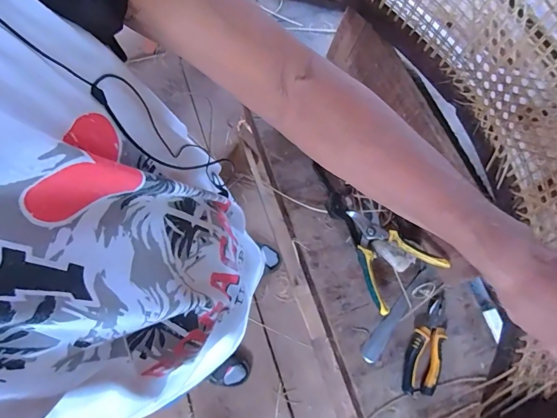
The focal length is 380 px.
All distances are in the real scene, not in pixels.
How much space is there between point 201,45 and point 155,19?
3.5cm

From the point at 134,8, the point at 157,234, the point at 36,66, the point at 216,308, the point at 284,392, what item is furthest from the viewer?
the point at 284,392

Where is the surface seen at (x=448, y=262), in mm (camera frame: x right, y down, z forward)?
(283, 89, 626)

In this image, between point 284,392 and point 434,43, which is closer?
point 434,43

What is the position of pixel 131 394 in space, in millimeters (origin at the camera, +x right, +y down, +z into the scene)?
(-138, 173, 353)

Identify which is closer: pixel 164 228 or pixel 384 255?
pixel 164 228

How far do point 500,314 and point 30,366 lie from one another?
0.672m

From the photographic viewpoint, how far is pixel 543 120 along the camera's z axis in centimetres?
48.3

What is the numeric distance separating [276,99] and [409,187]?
0.134m

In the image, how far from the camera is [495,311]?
0.638m

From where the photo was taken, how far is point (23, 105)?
18.2 centimetres

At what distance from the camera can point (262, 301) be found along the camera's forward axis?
1.324 metres

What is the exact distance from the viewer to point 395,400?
1.967 feet

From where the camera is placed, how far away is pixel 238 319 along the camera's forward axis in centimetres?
44.7

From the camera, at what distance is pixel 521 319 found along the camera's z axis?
0.291 meters

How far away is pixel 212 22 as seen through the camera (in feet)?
0.860

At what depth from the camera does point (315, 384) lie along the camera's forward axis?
4.038 ft

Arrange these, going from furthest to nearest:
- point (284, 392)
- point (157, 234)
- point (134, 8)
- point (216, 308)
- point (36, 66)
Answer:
point (284, 392) > point (216, 308) > point (157, 234) > point (134, 8) > point (36, 66)

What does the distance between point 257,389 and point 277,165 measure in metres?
0.858

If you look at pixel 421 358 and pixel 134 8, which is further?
pixel 421 358

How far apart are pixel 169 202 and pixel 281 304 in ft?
3.458

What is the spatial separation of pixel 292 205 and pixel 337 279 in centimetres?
15.8

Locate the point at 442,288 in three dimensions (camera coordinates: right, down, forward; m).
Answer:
(0.286, 0.139, 0.657)
